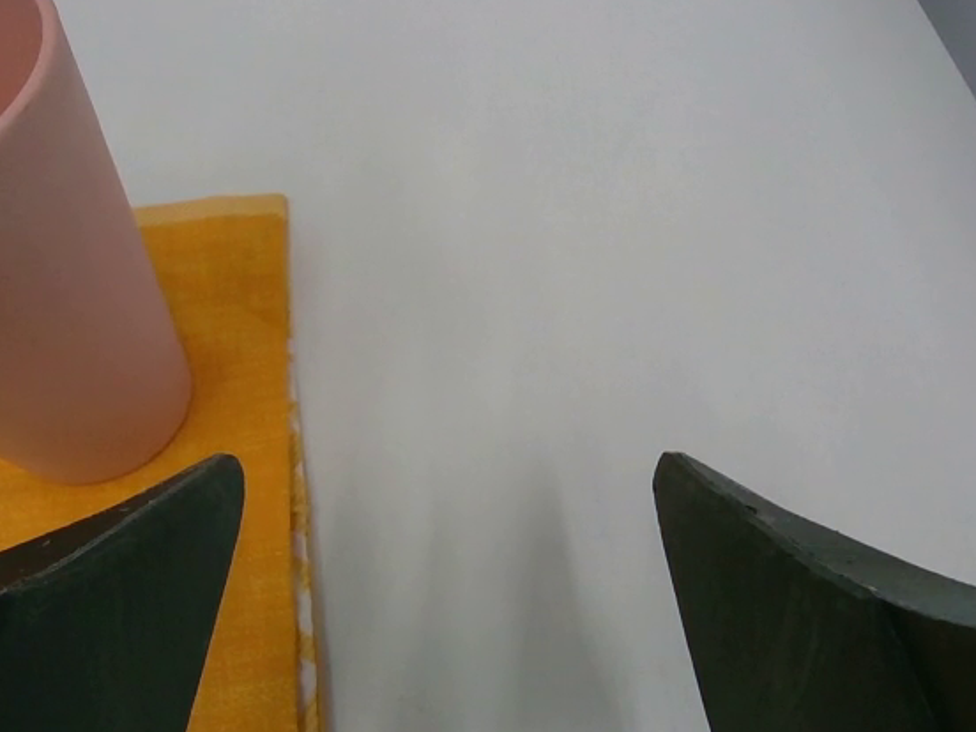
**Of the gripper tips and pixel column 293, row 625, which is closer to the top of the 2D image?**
the gripper tips

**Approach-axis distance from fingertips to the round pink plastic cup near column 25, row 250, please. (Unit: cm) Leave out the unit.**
2.3

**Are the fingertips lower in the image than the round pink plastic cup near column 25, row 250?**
yes

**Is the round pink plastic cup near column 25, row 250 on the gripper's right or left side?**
left

